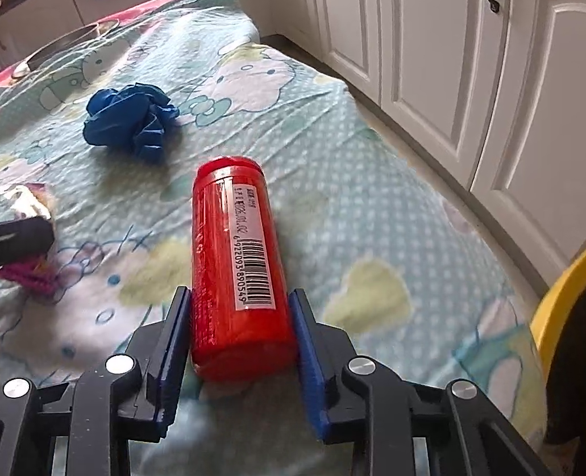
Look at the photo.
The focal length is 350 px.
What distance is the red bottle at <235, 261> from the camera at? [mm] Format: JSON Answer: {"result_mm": 109}
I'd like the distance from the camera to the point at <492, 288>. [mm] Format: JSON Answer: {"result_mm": 130}
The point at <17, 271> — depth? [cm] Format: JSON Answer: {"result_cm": 13.1}
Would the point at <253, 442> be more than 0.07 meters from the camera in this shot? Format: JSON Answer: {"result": true}
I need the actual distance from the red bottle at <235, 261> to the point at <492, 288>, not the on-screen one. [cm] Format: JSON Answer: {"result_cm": 10.6}
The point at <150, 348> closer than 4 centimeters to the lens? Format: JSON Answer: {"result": false}
